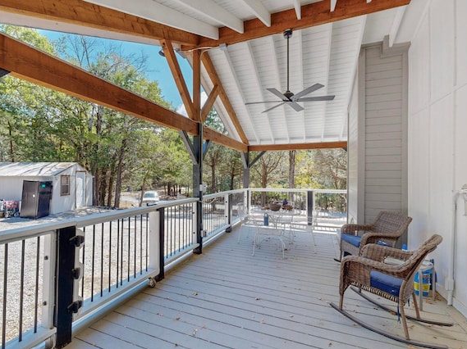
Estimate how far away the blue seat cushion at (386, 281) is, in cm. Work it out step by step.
Opposite edges: (370, 277), (400, 288)
True size ≈ 30.0 cm
Size in pixels = sqrt((400 - 370)^2 + (288 - 277)^2) = 32 px
Focal length ≈ 230 px
Depth = focal length * true size / size in pixels = 230 * 30.0 / 32 = 215.6 cm
